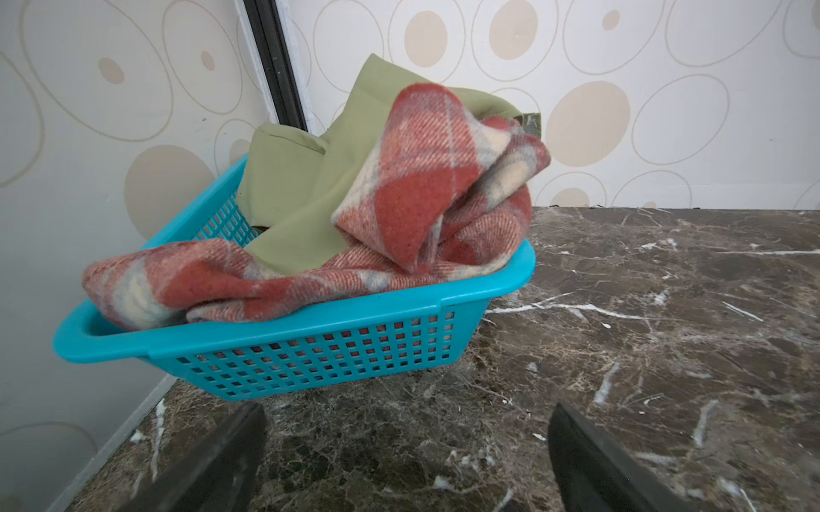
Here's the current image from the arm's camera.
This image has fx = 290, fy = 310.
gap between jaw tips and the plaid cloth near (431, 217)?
7.3 cm
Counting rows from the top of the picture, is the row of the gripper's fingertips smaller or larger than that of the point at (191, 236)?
larger
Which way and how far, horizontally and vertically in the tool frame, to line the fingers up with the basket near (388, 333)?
left: 0.9 cm; down: 2.7 cm
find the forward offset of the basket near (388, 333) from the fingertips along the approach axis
7.2 cm
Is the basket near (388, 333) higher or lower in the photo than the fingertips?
higher
